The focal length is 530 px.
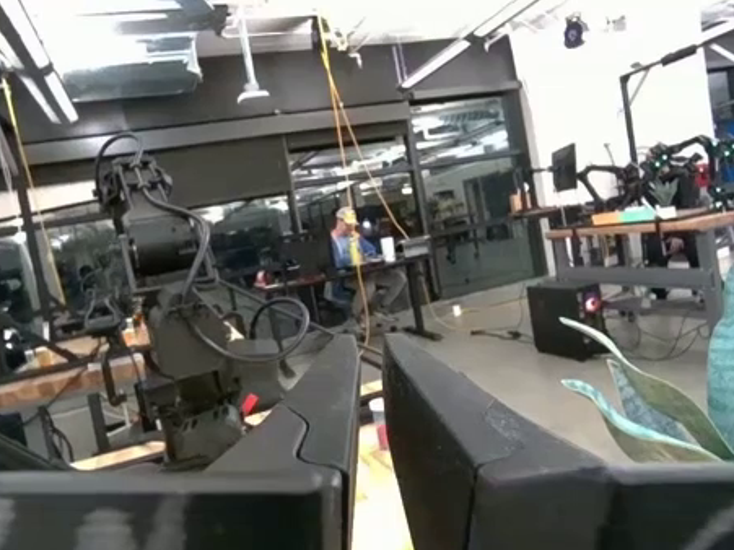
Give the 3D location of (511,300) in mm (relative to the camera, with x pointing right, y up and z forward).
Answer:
(1494, -261, 5641)

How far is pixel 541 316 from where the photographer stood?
386.6cm

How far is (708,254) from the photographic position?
3047 mm

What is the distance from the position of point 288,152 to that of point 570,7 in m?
3.197

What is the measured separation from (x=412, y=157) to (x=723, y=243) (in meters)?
2.977

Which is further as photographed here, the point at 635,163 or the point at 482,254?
the point at 482,254

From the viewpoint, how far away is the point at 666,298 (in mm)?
3850

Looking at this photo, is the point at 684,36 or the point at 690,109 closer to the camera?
the point at 690,109

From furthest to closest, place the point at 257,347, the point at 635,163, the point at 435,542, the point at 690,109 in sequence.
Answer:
the point at 690,109, the point at 635,163, the point at 257,347, the point at 435,542

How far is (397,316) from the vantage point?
538.8 cm

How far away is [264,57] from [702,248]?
4.067 m

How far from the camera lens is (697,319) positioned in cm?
362.5

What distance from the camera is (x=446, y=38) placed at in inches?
221.01

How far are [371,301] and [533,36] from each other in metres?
3.331

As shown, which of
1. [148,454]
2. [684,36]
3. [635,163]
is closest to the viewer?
[148,454]

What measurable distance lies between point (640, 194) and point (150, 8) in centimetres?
361.6

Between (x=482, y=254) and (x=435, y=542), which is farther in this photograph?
(x=482, y=254)

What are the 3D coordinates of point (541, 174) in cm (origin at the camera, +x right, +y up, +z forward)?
(173.3, 100.6, 543.5)

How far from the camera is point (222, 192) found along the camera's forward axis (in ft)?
16.252

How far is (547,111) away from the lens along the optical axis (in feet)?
18.802

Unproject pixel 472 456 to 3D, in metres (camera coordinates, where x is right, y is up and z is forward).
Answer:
(0.012, -0.021, 0.063)

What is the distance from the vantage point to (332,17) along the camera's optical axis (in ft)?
15.726

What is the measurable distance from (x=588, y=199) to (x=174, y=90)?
3.662m
